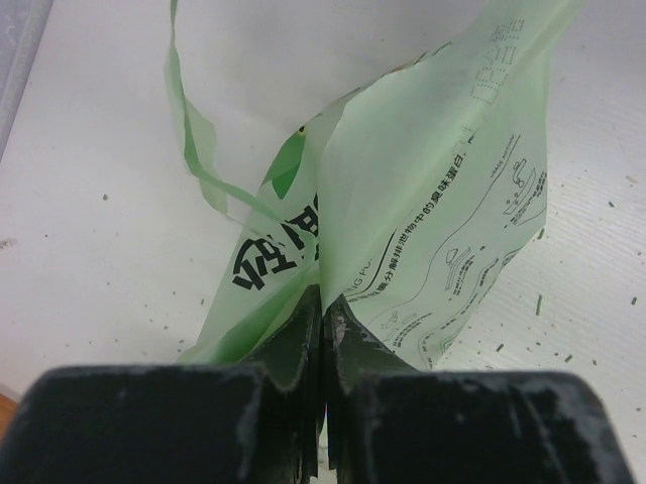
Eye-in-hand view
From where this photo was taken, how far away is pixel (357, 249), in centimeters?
Depth: 11 centimeters.

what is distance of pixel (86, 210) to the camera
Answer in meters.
Pixel (86, 210) sits about 0.38 meters away.

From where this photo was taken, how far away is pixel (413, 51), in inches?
About 12 inches.

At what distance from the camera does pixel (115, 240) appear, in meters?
Somewhere near 0.38 meters.

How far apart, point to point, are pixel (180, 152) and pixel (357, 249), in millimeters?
291 millimeters or so.

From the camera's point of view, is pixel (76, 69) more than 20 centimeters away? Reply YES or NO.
YES

